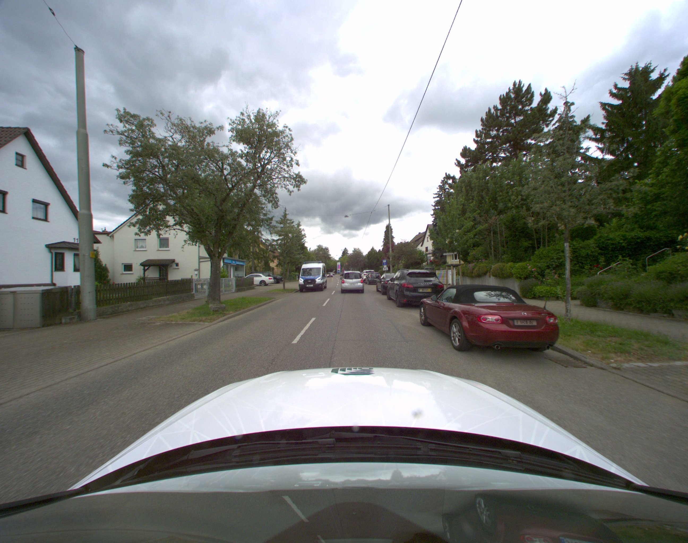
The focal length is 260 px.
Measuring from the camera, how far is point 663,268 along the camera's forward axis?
23.9ft

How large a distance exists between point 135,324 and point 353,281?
1179 cm

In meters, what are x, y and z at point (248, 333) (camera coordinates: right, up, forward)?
(-2.63, -1.65, 6.77)

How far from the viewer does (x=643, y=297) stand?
7.30 meters

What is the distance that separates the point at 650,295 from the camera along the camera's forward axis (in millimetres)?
7148

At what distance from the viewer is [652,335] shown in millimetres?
4985

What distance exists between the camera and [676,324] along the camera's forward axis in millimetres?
6129

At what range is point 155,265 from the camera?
26.6 m

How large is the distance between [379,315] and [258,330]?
3951 millimetres

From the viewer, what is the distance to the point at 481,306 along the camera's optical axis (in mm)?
4719

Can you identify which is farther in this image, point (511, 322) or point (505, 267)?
point (505, 267)

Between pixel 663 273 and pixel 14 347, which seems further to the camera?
pixel 663 273

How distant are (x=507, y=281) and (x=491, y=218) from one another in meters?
4.99

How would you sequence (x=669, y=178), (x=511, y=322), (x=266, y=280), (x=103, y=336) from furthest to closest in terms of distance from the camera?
(x=266, y=280)
(x=669, y=178)
(x=103, y=336)
(x=511, y=322)

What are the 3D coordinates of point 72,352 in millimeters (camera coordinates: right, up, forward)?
(-5753, -1688, 5350)

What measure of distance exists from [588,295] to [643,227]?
32.7ft

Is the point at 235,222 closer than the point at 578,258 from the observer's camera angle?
Yes

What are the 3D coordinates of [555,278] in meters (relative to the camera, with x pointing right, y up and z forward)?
(9.27, -0.39, 11.56)

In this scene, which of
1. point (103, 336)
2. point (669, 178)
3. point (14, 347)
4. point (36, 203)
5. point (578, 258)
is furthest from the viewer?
point (36, 203)

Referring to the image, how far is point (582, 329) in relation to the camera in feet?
19.1

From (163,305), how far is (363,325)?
10579 mm

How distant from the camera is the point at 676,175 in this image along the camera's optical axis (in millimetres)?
9516

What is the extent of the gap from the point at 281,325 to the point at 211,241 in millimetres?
8517
